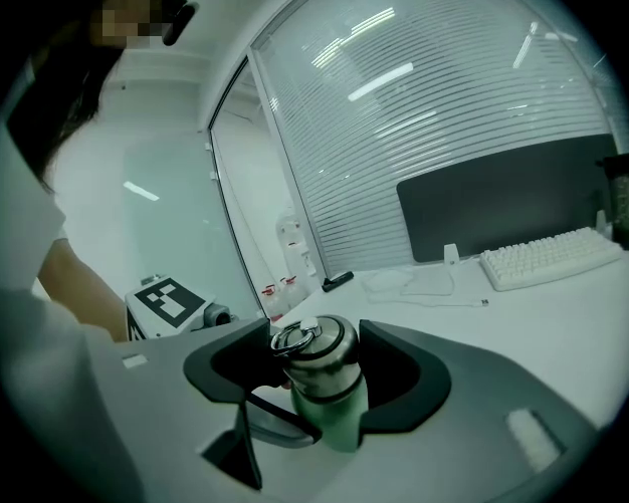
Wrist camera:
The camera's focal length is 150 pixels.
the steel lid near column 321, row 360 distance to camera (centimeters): 7.4
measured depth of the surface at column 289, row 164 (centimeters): 61.1
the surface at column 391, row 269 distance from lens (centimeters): 46.2
